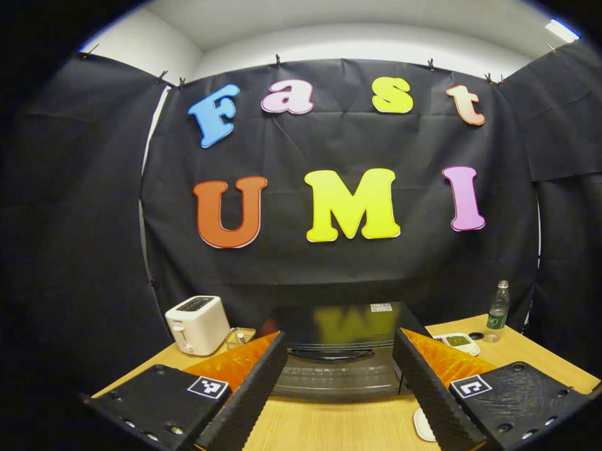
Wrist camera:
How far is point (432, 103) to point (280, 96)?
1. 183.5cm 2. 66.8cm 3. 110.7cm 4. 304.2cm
2.
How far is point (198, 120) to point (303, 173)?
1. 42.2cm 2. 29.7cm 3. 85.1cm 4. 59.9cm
4.
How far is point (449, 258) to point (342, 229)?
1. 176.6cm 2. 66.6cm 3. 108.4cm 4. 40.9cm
4.
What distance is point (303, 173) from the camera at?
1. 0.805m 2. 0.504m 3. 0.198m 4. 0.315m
1.
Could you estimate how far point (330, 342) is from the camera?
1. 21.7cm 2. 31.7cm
2.
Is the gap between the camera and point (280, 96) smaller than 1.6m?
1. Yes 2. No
1.
